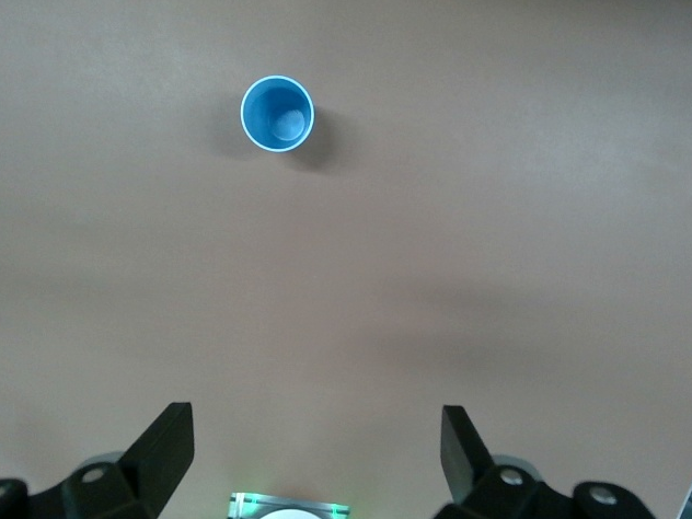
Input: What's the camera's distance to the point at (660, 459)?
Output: 70.6 cm
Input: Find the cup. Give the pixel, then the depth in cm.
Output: (277, 114), 55.5 cm
